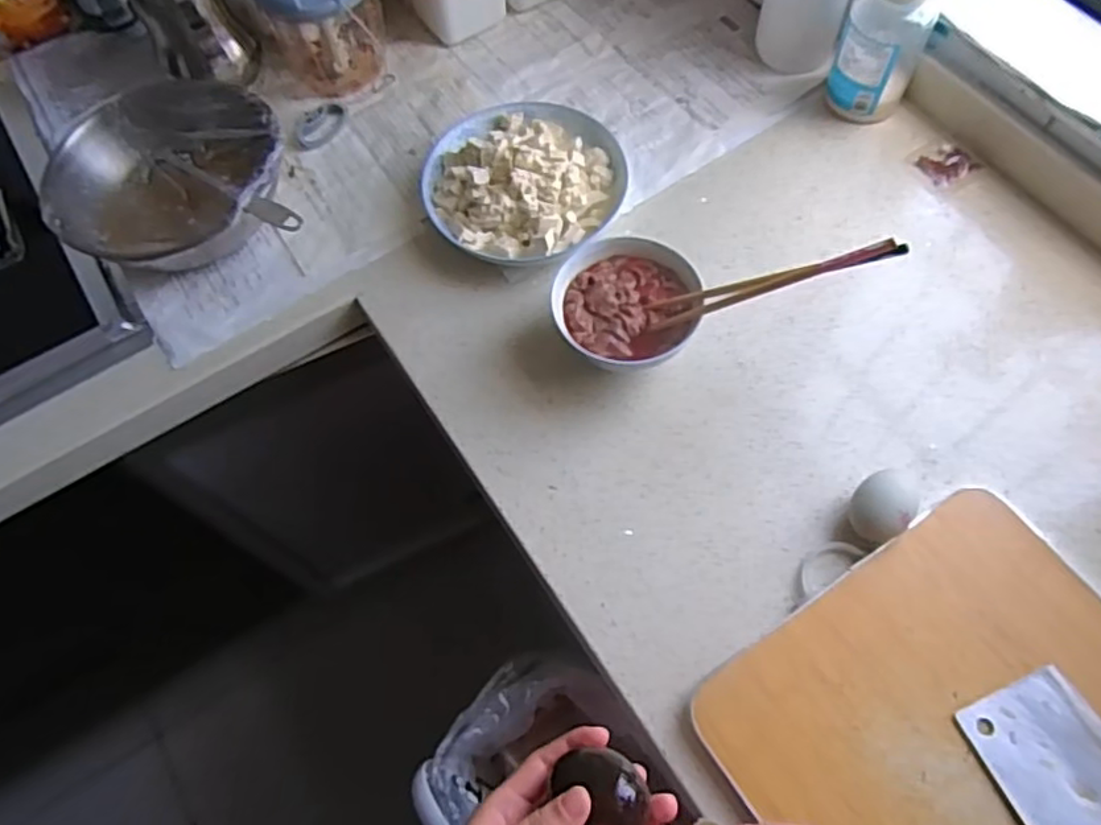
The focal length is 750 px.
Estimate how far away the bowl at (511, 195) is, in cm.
72.7
